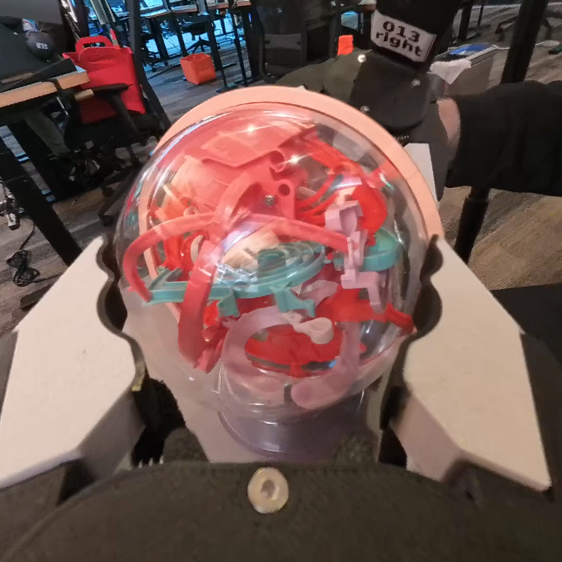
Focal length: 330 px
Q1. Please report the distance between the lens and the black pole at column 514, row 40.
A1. 37.4cm.

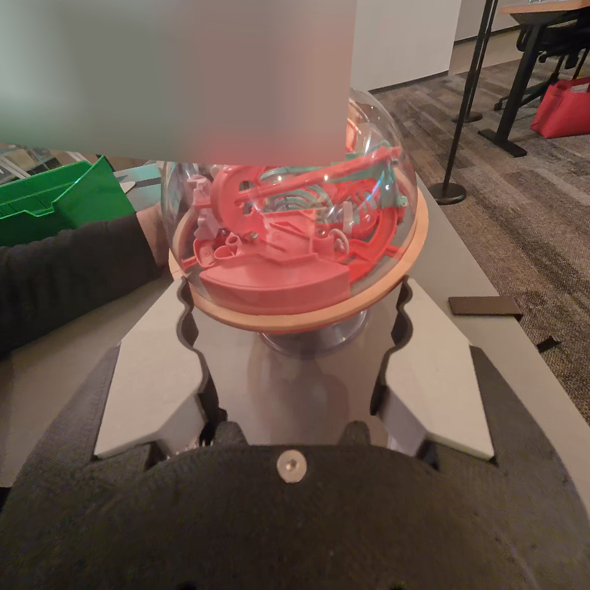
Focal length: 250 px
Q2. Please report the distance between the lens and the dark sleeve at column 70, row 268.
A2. 26.7cm.

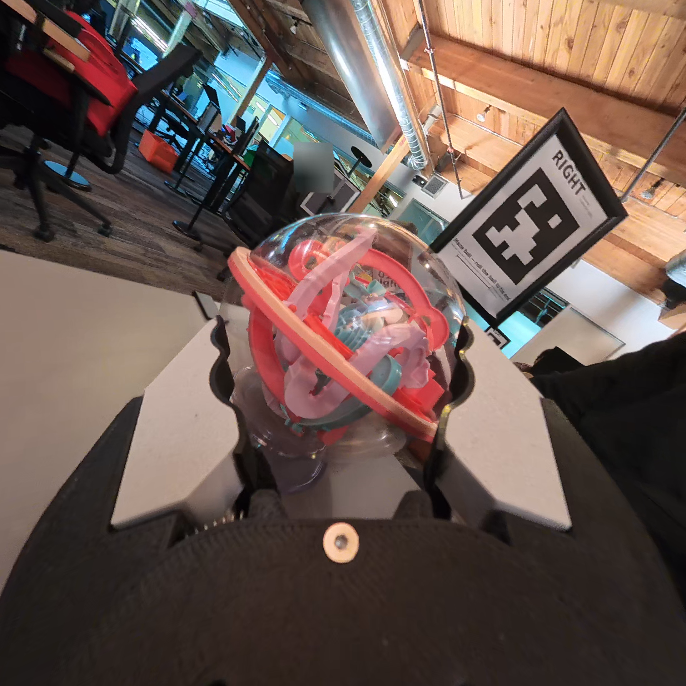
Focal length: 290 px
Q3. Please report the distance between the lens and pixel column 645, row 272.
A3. 401.9cm.

